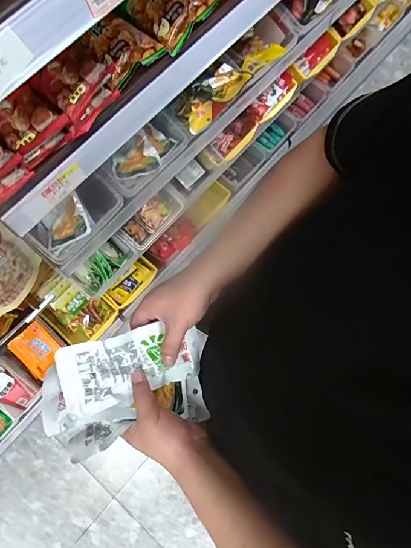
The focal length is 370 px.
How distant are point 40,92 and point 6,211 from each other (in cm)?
15.9

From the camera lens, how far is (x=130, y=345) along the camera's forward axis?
467 millimetres

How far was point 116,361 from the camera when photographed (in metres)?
0.455

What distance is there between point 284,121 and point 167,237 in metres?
0.627

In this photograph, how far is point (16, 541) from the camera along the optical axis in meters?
1.225

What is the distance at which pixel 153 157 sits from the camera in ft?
2.189

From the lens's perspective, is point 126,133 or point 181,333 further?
point 126,133

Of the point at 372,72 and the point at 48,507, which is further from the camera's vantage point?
the point at 372,72

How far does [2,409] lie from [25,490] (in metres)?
0.382

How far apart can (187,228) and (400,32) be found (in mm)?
1369

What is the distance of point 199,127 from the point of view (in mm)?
683

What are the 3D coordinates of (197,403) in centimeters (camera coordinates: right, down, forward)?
(-1.1, 16.9, 49.0)

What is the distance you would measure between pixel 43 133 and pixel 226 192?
85.6 centimetres

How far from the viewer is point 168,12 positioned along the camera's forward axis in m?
0.510

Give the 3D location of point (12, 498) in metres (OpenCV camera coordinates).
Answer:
(-0.651, 0.754, 1.245)

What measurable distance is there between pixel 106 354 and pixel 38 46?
12.80 inches

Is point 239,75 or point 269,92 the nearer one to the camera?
point 239,75

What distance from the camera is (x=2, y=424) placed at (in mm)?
1078

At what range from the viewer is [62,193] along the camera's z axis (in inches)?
20.11

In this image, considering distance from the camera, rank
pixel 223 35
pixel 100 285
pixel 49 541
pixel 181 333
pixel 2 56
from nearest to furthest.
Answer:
pixel 2 56 < pixel 181 333 < pixel 223 35 < pixel 100 285 < pixel 49 541

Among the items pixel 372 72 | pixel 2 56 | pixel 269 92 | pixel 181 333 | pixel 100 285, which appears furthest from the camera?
pixel 372 72

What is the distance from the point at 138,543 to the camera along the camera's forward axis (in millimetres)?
1228

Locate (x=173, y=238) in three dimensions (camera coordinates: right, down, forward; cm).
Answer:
(-10.1, -11.1, 116.2)
